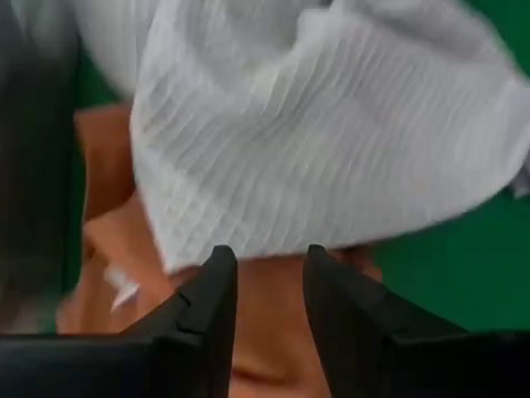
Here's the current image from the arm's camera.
To center on the orange towel seen at (x=116, y=233), the arm must translate left.
Along the gripper's pointing direction, the orange towel seen at (x=116, y=233) lies ahead of the fingertips by 60mm.
